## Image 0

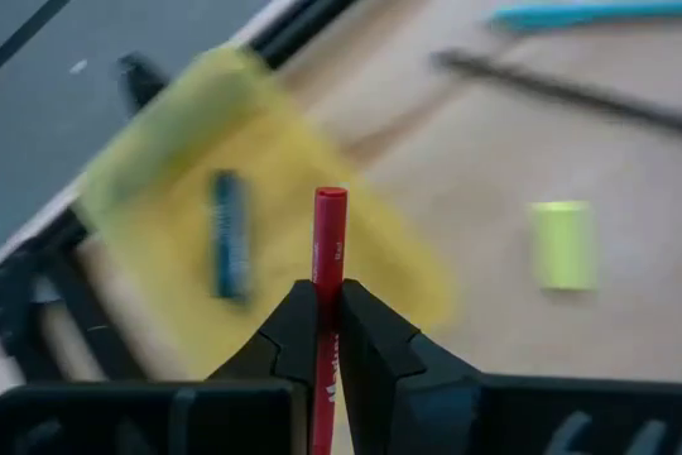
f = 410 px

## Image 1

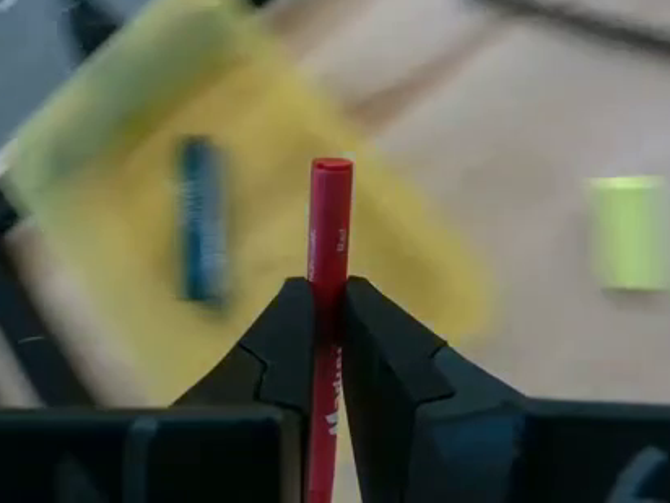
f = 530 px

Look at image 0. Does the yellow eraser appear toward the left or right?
Right.
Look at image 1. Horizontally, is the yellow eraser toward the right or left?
Right.
